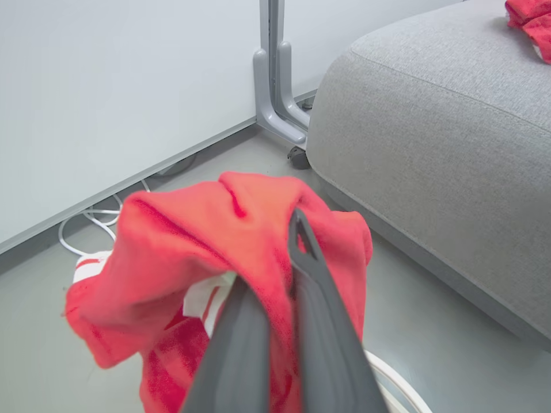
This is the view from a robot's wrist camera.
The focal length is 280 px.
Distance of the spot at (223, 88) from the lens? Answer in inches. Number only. 24.6
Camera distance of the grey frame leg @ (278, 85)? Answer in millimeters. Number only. 730
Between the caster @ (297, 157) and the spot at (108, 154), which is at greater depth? caster @ (297, 157)
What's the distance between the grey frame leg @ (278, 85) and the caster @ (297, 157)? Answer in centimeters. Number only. 20.3
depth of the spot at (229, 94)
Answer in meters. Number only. 0.643
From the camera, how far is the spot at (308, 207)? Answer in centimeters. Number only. 10.8
